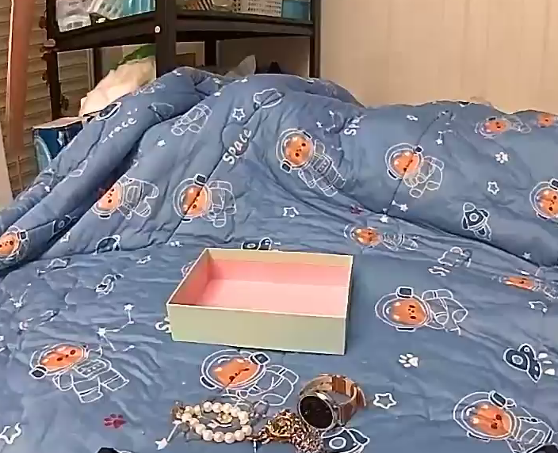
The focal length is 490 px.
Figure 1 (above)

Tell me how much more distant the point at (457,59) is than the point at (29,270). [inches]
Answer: 29.8
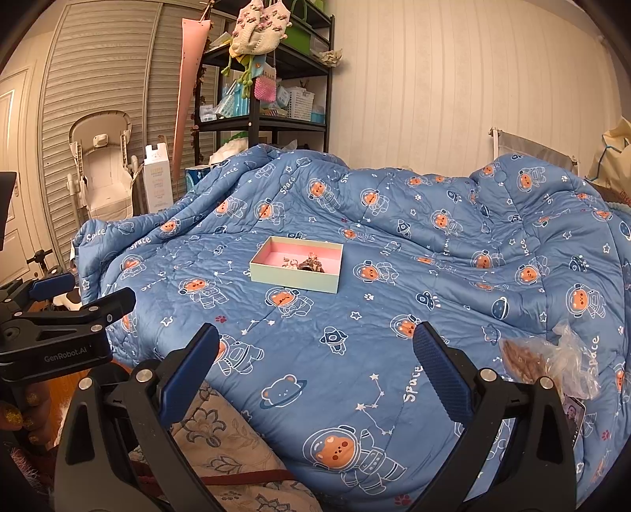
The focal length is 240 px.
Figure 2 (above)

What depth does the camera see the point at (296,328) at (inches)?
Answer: 16.2
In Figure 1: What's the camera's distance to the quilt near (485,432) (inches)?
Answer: 14.8
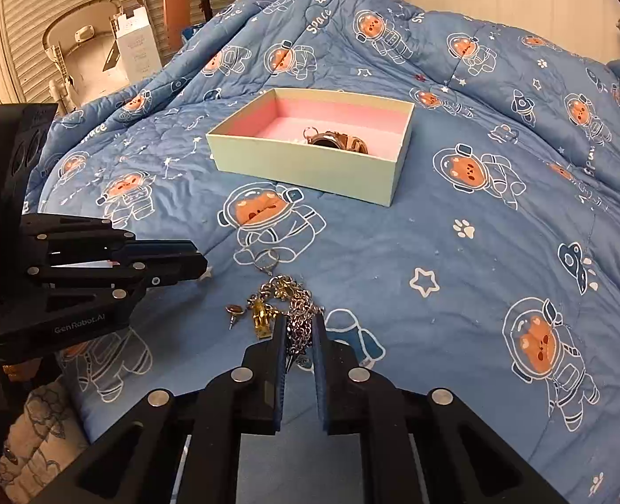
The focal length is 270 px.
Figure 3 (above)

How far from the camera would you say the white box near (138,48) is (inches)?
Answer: 20.2
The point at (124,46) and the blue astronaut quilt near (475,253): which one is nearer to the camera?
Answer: blue astronaut quilt near (475,253)
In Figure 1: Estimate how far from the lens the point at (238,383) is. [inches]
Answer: 18.3
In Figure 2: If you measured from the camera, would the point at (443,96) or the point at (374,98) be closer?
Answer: point at (443,96)
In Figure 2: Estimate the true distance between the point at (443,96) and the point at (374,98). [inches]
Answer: 18.6
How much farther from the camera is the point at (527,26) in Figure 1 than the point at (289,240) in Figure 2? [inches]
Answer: 26.2
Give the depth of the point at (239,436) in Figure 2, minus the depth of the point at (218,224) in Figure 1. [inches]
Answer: -23.3
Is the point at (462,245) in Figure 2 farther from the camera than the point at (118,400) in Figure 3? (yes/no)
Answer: Yes
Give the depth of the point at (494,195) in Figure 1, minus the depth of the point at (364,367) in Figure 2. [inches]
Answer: 16.3
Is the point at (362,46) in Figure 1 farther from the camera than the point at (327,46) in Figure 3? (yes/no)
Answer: Yes
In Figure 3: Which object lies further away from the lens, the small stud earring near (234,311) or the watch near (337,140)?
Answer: watch
